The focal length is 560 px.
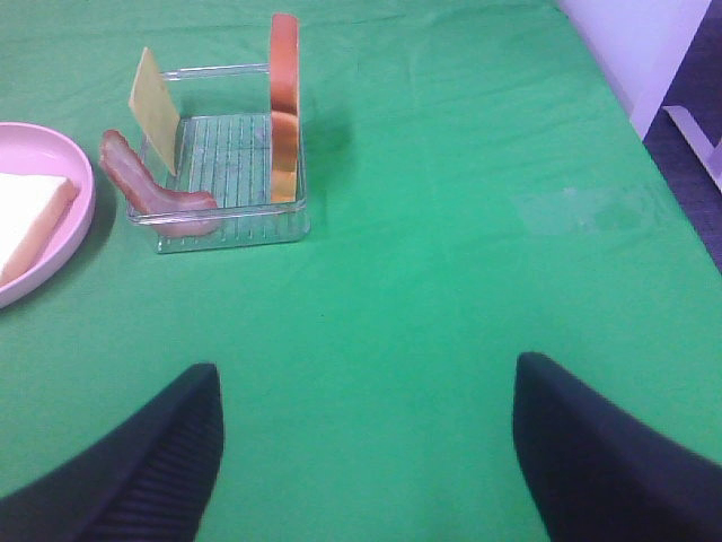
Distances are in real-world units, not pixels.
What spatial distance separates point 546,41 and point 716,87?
1.118 meters

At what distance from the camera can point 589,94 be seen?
1.883 ft

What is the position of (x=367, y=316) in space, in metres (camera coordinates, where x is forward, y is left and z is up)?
(0.413, -0.004, -0.048)

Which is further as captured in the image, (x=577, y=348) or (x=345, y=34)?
(x=345, y=34)

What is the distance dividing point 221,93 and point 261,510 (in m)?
0.410

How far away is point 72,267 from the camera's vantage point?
0.444 meters

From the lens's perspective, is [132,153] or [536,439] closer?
[536,439]

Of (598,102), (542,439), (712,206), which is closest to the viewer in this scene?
(542,439)

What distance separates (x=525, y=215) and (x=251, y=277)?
23.1cm

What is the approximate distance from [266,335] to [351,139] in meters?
0.220

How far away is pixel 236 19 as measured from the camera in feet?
2.185

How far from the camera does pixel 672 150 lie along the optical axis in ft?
4.387

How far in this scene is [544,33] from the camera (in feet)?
2.113

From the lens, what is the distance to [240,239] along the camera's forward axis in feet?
1.493

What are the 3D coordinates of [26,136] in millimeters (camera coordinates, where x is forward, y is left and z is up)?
(505, 296, 102)

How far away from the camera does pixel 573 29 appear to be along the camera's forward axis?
2.127ft

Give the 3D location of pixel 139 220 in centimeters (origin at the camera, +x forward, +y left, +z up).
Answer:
(42.2, 16.5, 2.3)

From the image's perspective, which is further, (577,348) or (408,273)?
(408,273)

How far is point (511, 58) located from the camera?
615 millimetres

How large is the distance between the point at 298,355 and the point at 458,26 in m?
0.451

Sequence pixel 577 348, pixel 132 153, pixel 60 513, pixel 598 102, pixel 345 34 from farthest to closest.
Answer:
pixel 345 34 > pixel 598 102 > pixel 132 153 > pixel 577 348 > pixel 60 513

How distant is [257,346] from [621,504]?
0.340 m

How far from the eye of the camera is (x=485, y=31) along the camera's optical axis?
649mm
